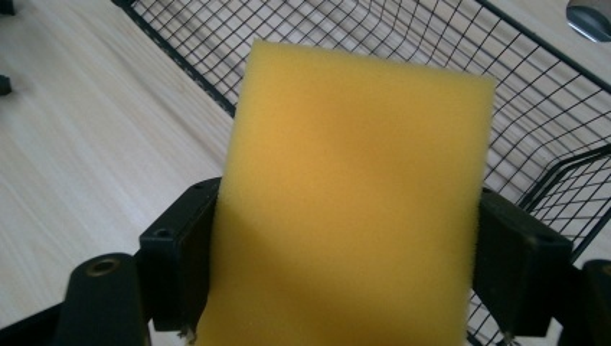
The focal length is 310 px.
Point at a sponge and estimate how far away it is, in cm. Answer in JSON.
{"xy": [353, 188], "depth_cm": 7.9}
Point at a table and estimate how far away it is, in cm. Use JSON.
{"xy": [79, 157], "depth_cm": 25.8}
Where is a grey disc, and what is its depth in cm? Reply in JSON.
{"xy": [591, 15], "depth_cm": 24.6}
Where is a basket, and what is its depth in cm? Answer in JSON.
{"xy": [216, 43], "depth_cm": 26.9}
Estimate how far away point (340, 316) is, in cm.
7.8
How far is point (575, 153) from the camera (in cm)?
22.9
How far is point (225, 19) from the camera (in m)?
0.273
